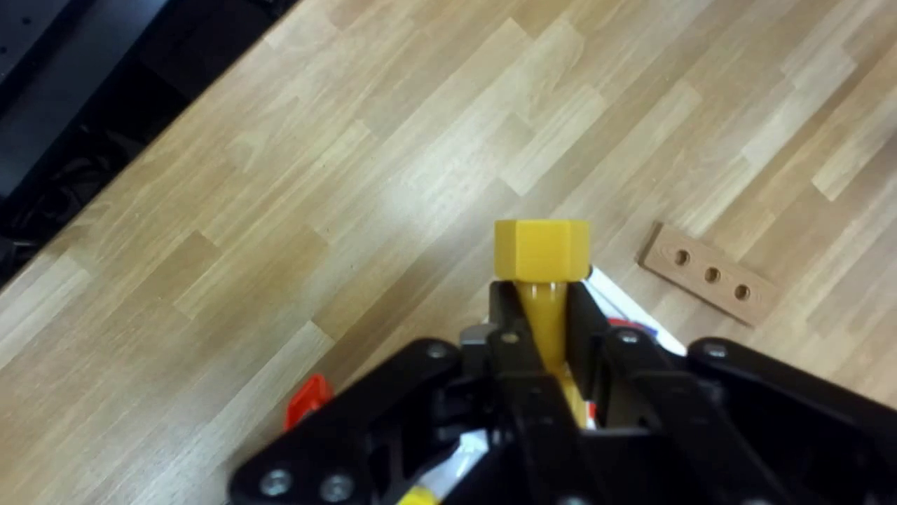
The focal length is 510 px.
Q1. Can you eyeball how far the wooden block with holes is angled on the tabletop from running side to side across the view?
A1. About 28°

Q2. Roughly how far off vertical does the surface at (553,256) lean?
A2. About 69°

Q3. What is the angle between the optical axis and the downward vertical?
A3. About 8°

